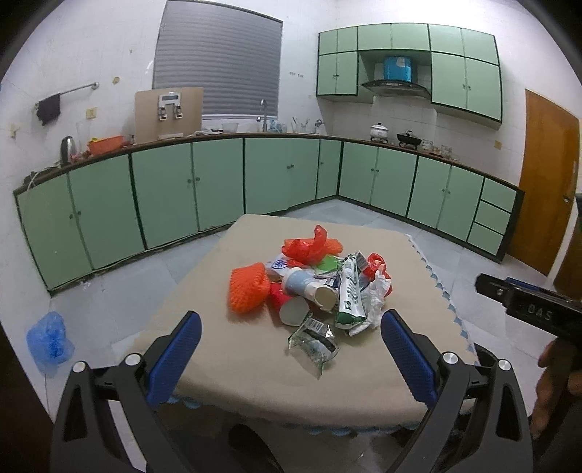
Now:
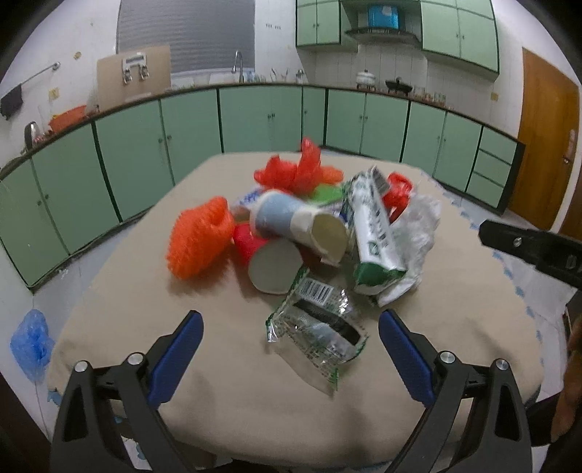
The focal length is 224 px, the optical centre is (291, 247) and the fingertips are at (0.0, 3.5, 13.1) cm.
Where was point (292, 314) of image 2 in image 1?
[302, 335]
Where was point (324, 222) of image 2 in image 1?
[322, 291]
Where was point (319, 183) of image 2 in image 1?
[325, 255]
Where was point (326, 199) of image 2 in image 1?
[327, 269]
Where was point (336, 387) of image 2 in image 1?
[321, 374]
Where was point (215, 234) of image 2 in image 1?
[261, 290]
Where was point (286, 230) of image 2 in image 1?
[301, 293]
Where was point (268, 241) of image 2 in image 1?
[291, 297]
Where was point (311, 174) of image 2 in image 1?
[319, 251]
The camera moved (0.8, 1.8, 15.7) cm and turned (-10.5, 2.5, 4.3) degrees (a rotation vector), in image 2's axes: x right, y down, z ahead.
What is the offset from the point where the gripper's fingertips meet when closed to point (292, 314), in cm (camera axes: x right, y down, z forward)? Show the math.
In image 1: (302, 335)
Lens distortion: too large to triangulate
Estimated depth ≈ 15.3 cm
Right of the camera = (x - centre x) · depth / focal length = (292 - 291) · 15.3 / 224 = 0.1 cm
Down from the camera = (y - centre y) · depth / focal length = (314 - 247) · 15.3 / 224 = 4.6 cm
Offset = (right, down, depth) - fingertips = (0.1, 4.6, 15.3) - (0.0, 3.5, 13.1) = (0.1, 1.1, 2.2) cm
Would closing now pinch that exact spot? no
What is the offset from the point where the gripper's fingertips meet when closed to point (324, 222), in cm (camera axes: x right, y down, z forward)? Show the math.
In image 1: (322, 291)
Lens distortion: small
Corrected for the turn = (322, 291) rotated by (10.5, -2.5, -4.3) degrees = (313, 247)
Disparity in y = 247 - 222 = 25 px
Pixels from centre = 247 - 247 = 0 px
Depth = (focal length · move down - pixels from centre · move ahead) / disparity = (224 · 1.8 - 0 · 15.7) / 25 = (403.2 - 0) / 25 = 403.2 / 25 = 16.1 cm
Right of the camera = (x - centre x) · depth / focal length = (324 - 291) · 16.1 / 224 = 2.4 cm
Down from the camera = (y - centre y) · depth / focal length = (222 - 247) · 16.1 / 224 = -1.8 cm
Offset = (right, down, depth) - fingertips = (2.4, -1.8, 16.1) - (0.0, 3.5, 13.1) = (2.4, -5.3, 3.0) cm
Would closing now pinch that exact spot? no
